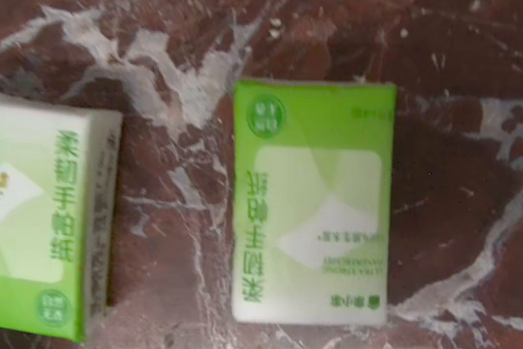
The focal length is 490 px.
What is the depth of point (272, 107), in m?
0.15
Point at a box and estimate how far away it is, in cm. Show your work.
Pixel: (25, 158)
Edges: (9, 328), (28, 102)
Size in pixels = sqrt((28 - 9)**2 + (328 - 102)**2) = 227 px
True size ~ 7.2 cm
Distance from the camera = focal length * true size / size in pixels = 490 * 7.2 / 227 = 15.5 cm
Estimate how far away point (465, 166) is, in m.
0.18
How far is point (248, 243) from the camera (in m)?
0.16
